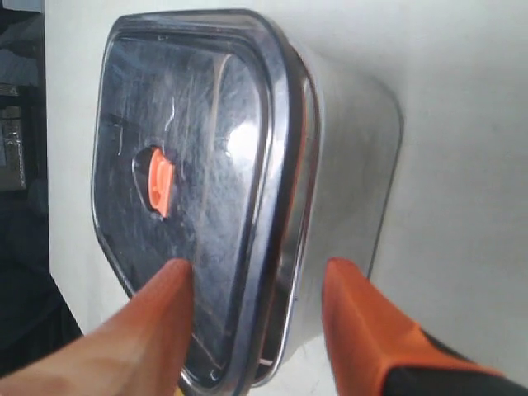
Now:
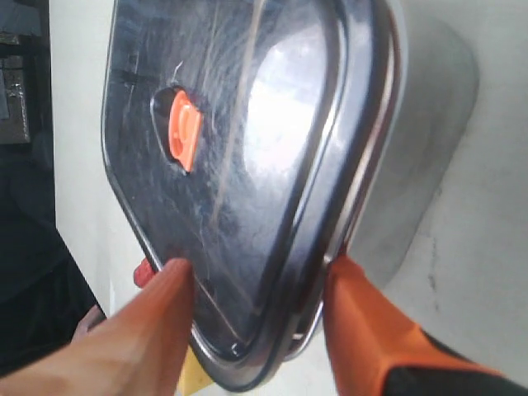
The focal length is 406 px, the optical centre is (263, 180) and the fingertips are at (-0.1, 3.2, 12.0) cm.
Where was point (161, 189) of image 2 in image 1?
[143, 239]
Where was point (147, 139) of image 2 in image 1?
[130, 195]
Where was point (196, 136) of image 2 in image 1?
[170, 185]
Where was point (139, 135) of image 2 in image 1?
[124, 193]
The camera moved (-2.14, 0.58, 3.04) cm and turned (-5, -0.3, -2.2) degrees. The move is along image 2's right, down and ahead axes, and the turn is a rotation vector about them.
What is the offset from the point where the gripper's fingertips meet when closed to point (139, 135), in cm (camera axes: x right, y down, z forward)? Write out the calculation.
Same point in image 1: (124, 193)
Lens distortion: small
Without the rotation = (124, 193) rotated by (5, 0.3, 2.2) degrees = (126, 152)
Disparity in y = 152 - 135 = 17 px
Pixels from centre = 152 - 180 = -28 px
Depth = (focal length * move down - pixels from centre * move ahead) / disparity = (406 * 0.58 - (-28) * 3.04) / 17 = (235.48 - (-85.12)) / 17 = 320.6 / 17 = 18.9 cm
Right of the camera = (x - centre x) * depth / focal length = (139 - 263) * 18.9 / 406 = -5.8 cm
Down from the camera = (y - centre y) * depth / focal length = (135 - 180) * 18.9 / 406 = -2.1 cm
From the fingertips = (right, down, depth) - fingertips = (-5.8, -2.1, 18.9) - (-0.1, 3.2, 12.0) = (-5.7, -5.3, 6.9) cm
Would closing now pinch that exact spot? no
